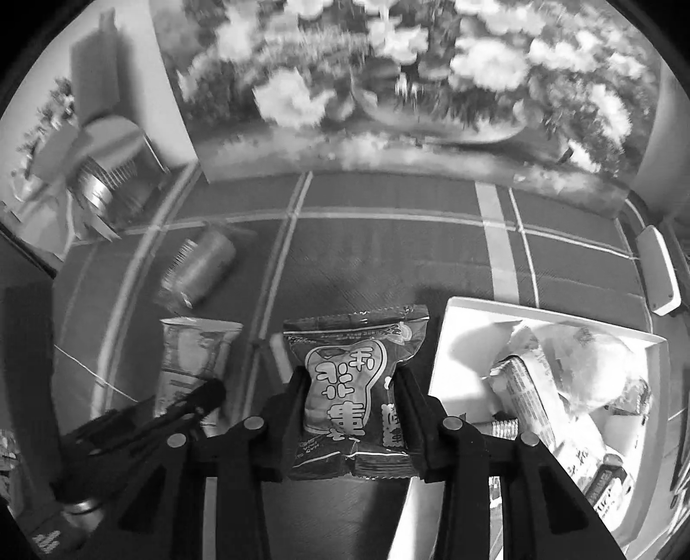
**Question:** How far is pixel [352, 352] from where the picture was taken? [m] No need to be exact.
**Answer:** The camera is 0.10 m from pixel [352, 352].

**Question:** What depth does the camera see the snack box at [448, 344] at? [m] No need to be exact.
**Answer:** The camera is 0.19 m from the snack box at [448, 344].

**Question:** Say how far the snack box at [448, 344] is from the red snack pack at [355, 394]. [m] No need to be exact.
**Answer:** 0.12 m or so.

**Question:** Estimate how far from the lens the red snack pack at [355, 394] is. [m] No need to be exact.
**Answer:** It's 0.09 m away.

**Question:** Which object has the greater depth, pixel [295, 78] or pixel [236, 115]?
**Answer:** I think pixel [236, 115].

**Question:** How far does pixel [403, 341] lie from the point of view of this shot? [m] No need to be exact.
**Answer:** I'd estimate 0.11 m.

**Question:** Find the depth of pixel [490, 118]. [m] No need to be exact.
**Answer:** Depth: 0.19 m.

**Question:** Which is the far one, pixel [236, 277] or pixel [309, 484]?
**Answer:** Pixel [236, 277], it's more distant.

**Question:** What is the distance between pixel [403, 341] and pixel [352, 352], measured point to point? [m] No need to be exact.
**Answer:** The distance is about 0.02 m.

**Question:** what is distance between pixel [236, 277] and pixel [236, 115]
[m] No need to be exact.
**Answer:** My estimate is 0.19 m.

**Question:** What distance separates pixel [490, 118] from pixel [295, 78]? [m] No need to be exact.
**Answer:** approx 0.20 m

